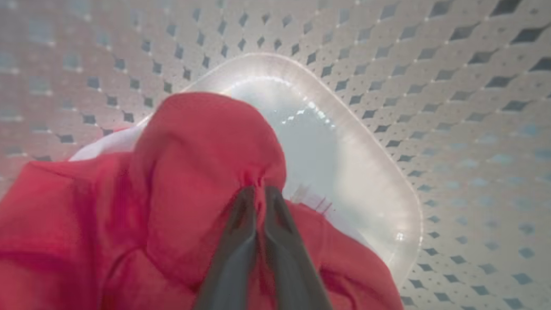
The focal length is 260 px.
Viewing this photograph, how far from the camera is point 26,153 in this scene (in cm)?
12.3

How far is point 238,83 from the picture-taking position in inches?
7.02

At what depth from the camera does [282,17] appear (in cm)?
13.1

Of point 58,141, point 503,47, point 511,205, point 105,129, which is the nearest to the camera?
point 503,47

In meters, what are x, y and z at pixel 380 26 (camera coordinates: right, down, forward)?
(0.044, -0.053, 0.112)

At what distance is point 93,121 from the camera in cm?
14.6

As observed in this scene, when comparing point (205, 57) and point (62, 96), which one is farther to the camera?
point (205, 57)

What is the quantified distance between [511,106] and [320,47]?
0.085m

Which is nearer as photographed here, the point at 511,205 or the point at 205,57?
the point at 511,205

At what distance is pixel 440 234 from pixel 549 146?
0.068 m

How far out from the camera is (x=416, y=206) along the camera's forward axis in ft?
0.514

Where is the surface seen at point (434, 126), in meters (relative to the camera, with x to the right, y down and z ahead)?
(0.076, -0.014, 0.126)

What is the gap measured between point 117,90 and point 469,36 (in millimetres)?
166

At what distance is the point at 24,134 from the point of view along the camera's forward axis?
0.116 metres

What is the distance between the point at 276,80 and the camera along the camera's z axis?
0.173m

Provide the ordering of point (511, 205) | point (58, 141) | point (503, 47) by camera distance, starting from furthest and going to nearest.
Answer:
point (58, 141), point (511, 205), point (503, 47)

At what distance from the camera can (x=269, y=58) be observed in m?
0.160

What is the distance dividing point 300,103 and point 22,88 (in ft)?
0.467

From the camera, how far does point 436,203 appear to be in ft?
0.479

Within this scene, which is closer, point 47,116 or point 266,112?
point 47,116

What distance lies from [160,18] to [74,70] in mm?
46

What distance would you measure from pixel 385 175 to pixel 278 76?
0.093m

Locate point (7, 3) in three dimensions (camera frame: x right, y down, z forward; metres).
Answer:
(-0.084, -0.048, 0.076)
